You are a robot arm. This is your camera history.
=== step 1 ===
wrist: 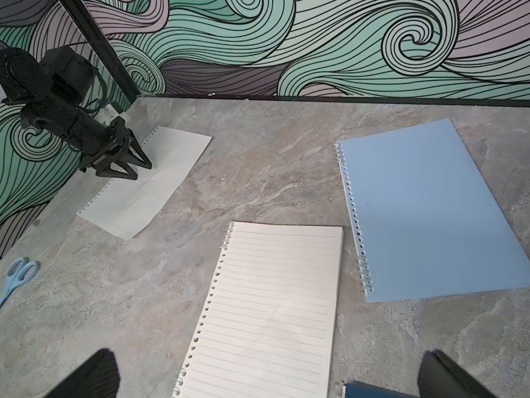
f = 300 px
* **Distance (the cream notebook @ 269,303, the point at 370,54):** 45.4 cm
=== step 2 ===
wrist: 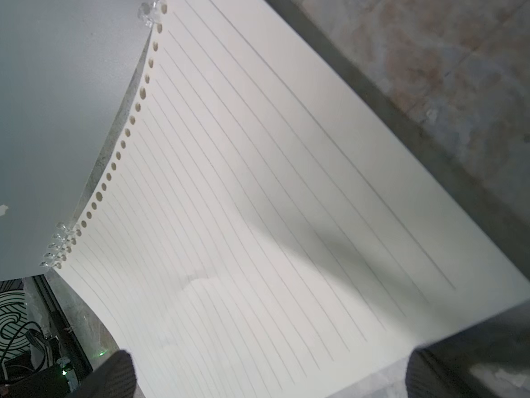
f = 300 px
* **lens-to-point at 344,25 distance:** 9.6 cm
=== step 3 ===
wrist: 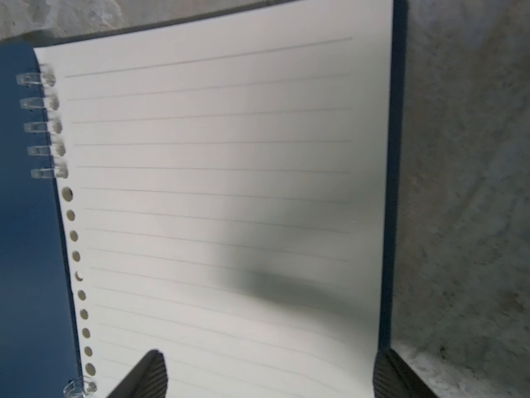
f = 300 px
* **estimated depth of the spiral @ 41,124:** 14.8 cm
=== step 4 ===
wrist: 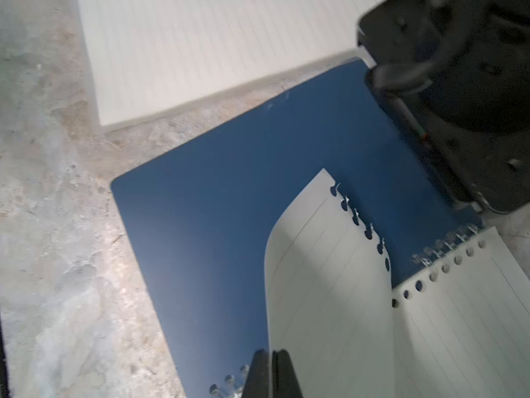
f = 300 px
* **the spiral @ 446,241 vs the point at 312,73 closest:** the spiral @ 446,241
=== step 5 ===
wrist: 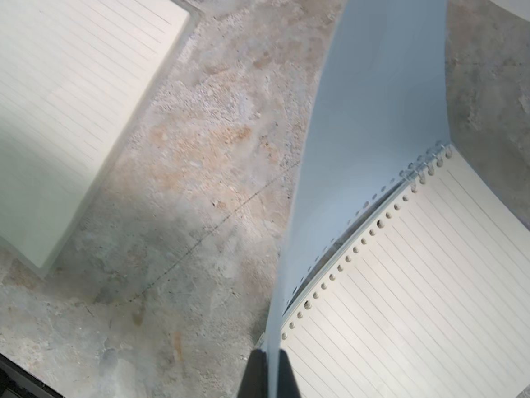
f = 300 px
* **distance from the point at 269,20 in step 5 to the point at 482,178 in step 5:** 22.1 cm
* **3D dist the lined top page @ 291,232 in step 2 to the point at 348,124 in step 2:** 4.2 cm
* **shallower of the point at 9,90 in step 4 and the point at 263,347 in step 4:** the point at 263,347 in step 4
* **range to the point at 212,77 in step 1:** 73.5 cm
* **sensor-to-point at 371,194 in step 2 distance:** 9.9 cm
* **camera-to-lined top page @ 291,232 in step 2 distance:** 11.8 cm
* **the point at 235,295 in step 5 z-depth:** 27.0 cm
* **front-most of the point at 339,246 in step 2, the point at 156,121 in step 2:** the point at 339,246 in step 2
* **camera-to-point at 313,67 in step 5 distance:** 26.3 cm
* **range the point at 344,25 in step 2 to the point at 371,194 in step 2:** 5.1 cm
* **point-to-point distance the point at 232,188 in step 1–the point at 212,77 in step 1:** 32.9 cm
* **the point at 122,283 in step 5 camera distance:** 27.6 cm
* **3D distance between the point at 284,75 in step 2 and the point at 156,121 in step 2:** 8.2 cm
